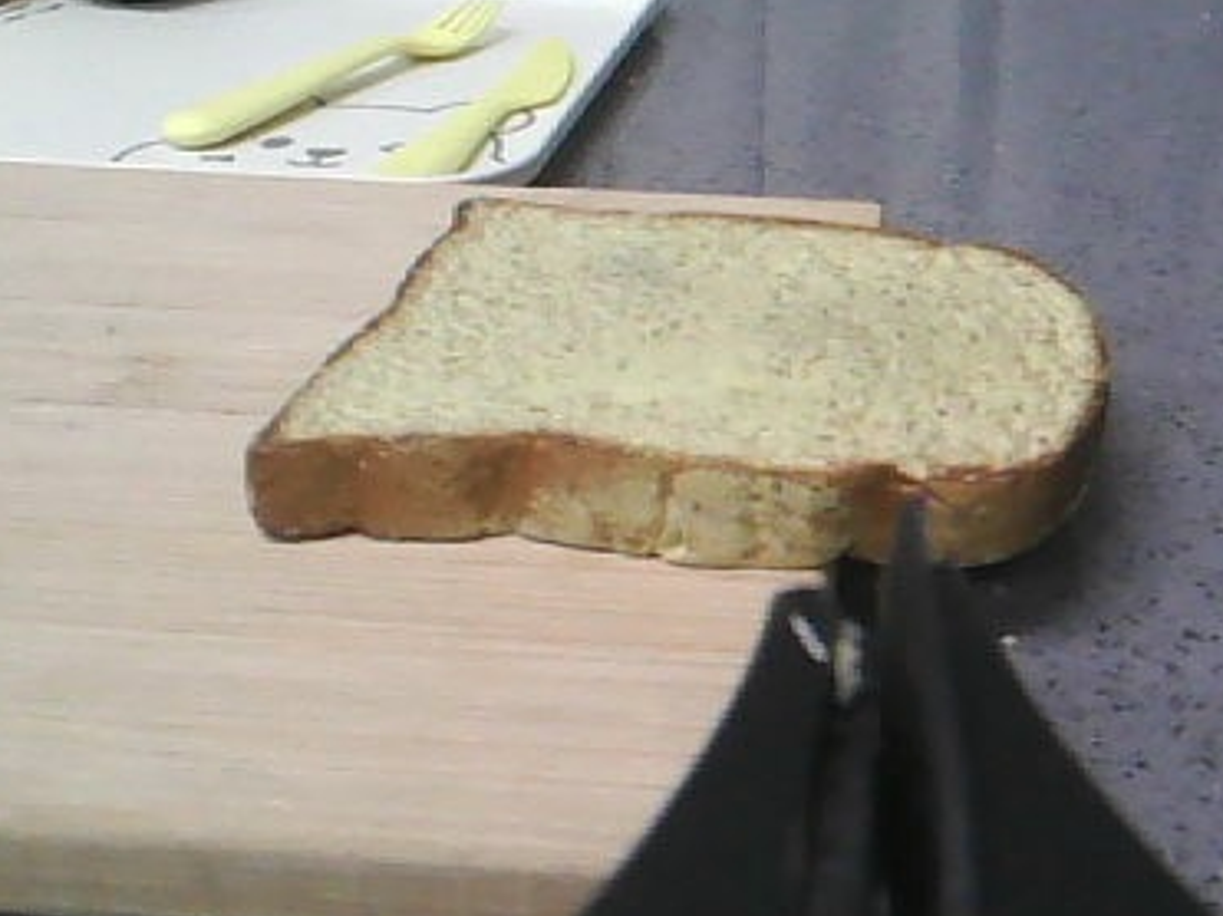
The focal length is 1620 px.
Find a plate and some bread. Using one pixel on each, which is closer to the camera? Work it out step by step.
Plate: pixel (44, 70), depth ~ 56.4 cm
Bread: pixel (674, 383), depth ~ 29.3 cm
Comparison: 29.3 < 56.4
Closer to the camera: bread
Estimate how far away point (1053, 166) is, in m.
0.51
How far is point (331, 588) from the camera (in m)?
0.26
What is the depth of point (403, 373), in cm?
29.4
